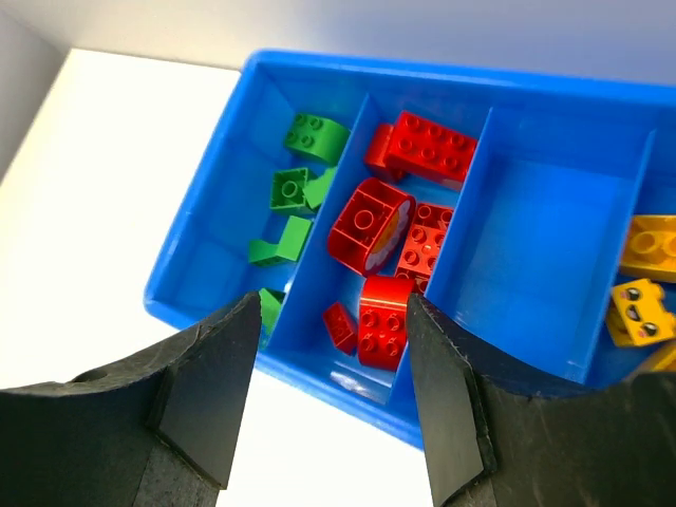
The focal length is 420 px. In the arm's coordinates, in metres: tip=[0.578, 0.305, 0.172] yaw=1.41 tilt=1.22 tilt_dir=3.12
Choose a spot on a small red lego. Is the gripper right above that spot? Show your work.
Small red lego: pixel (428, 150)
Spot straight below the gripper: (419, 344)
Gap right in the picture ≈ 0.021 m
Gap up in the picture ≈ 0.119 m
Picture right, in the arm's axes = (cos(yaw), sin(yaw)) = (cos(1.41), sin(1.41)) = (0.160, 0.987)
Picture up, in the arm's axes = (-sin(yaw), cos(yaw)) = (-0.987, 0.160)
Move = gap right * picture right + gap up * picture up = 0.021 * (0.160, 0.987) + 0.119 * (-0.987, 0.160) = (-0.114, 0.040) m
Goal = tip + move = (0.578, 0.305) + (-0.114, 0.040) = (0.464, 0.345) m
Distance to move = sqrt((-0.114)^2 + 0.040^2) = 0.121 m
Lined up (within 0.02 m)? 0.121 >= 0.02, so no
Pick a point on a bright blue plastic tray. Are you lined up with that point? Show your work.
Bright blue plastic tray: pixel (576, 155)
Spot straight below the gripper: (419, 344)
Gap right in the picture ≈ 0.109 m
Gap up in the picture ≈ 0.110 m
Picture right, in the arm's axes = (cos(yaw), sin(yaw)) = (cos(1.41), sin(1.41)) = (0.160, 0.987)
Picture up, in the arm's axes = (-sin(yaw), cos(yaw)) = (-0.987, 0.160)
Move = gap right * picture right + gap up * picture up = 0.109 * (0.160, 0.987) + 0.110 * (-0.987, 0.160) = (-0.091, 0.125) m
Goal = tip + move = (0.578, 0.305) + (-0.091, 0.125) = (0.487, 0.430) m
Distance to move = sqrt((-0.091)^2 + 0.125^2) = 0.155 m
Lined up (within 0.02 m)? 0.155 >= 0.02, so no
